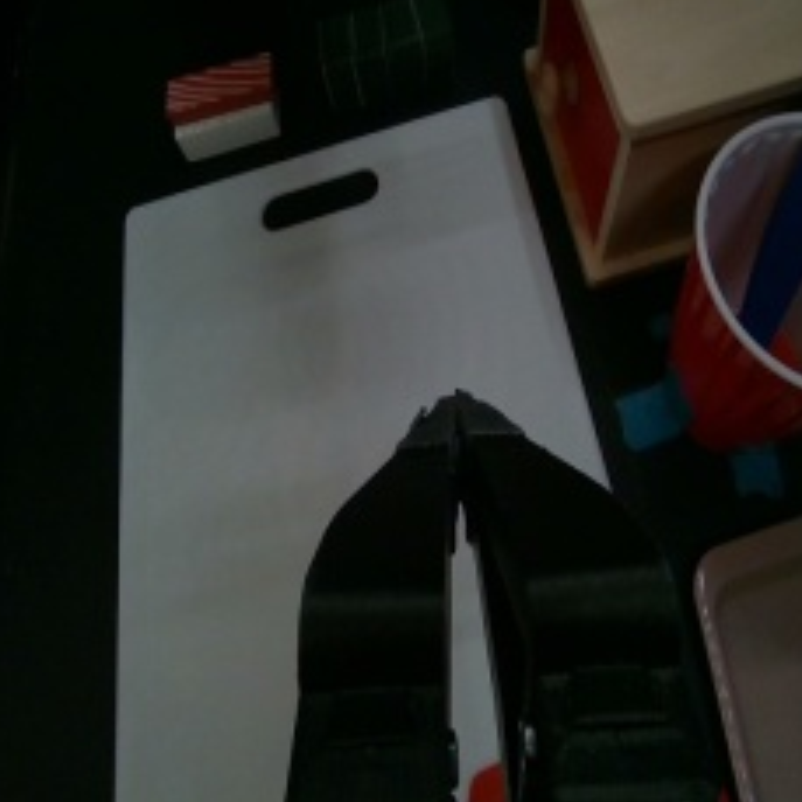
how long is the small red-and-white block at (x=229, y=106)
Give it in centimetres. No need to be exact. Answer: 7
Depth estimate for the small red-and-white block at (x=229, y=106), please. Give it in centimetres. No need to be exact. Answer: 38
